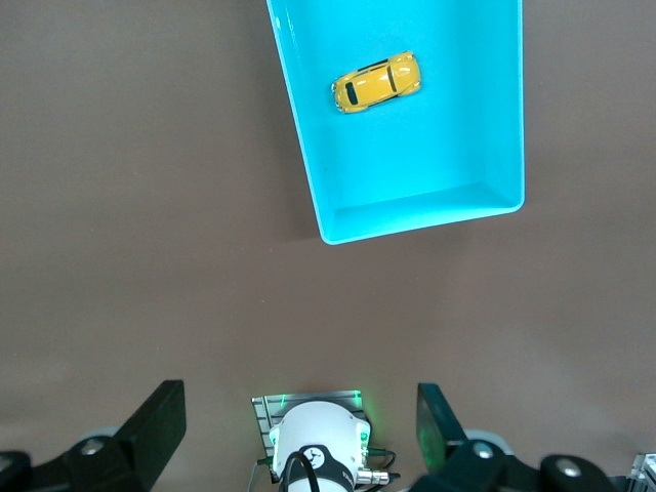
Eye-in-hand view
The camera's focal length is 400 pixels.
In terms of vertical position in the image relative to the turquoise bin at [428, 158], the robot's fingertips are further down.
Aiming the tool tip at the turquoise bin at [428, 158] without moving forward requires 0.148 m right and 0.137 m up.
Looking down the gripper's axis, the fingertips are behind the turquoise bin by 0.391 m.
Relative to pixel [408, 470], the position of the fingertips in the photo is higher.
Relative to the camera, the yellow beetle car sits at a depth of 0.468 m.
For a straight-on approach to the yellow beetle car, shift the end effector 0.075 m right and 0.220 m up.
